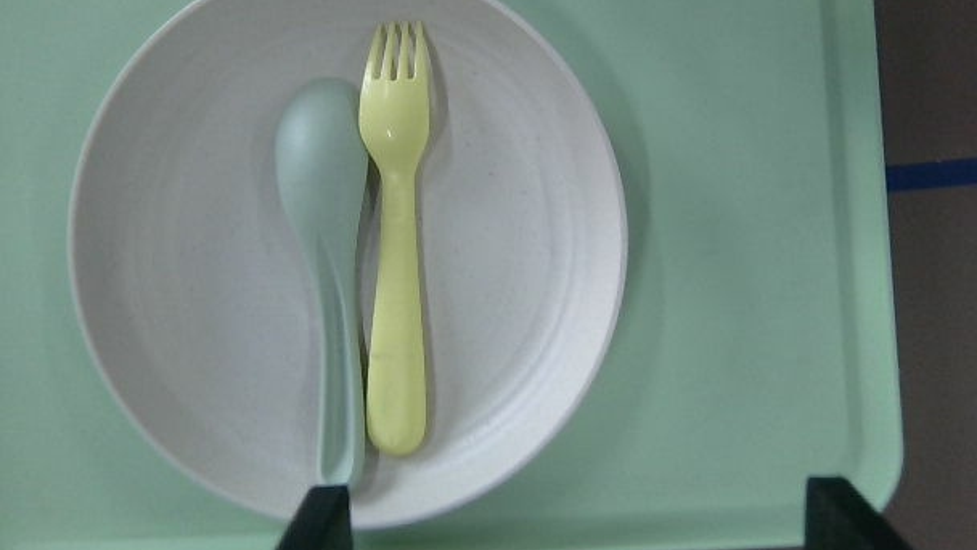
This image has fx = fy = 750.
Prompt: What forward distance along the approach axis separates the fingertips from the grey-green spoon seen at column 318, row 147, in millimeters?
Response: 117 millimeters

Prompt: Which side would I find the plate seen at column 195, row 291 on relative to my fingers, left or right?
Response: left

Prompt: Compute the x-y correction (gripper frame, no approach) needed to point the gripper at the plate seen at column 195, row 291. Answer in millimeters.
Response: 137 millimeters left, 20 millimeters up

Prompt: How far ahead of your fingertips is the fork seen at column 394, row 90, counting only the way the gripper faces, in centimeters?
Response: 12.0 centimeters

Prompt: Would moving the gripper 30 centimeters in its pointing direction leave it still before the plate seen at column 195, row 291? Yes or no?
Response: no

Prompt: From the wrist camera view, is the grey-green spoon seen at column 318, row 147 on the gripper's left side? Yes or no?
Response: yes

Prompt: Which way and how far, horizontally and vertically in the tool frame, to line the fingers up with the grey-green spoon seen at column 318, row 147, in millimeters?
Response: 85 millimeters left, 76 millimeters up

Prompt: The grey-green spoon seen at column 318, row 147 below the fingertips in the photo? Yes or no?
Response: no

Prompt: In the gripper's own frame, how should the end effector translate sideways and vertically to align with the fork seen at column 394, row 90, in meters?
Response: 0.058 meters left, 0.096 meters up

